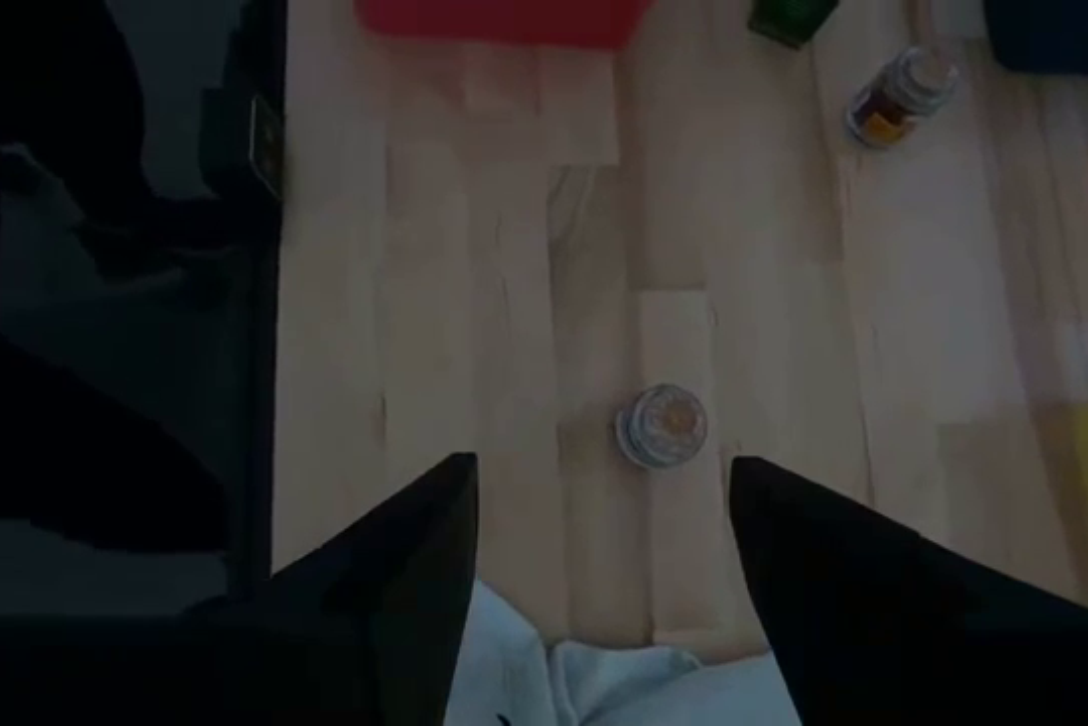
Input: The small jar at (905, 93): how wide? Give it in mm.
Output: 37 millimetres
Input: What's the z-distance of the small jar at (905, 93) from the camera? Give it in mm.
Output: 375 millimetres
